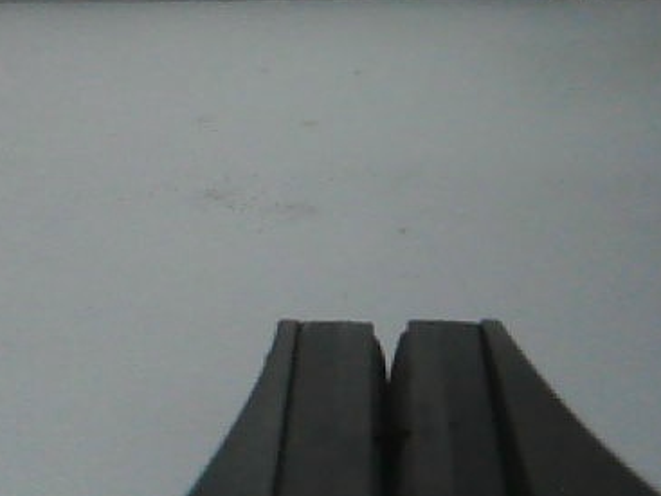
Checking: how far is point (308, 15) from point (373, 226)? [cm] 185.0
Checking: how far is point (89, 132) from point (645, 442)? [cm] 192.9
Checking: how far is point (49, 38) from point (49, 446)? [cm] 254.2
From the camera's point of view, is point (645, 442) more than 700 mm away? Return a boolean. true
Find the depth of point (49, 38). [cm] 369.6
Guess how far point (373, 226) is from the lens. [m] 2.067
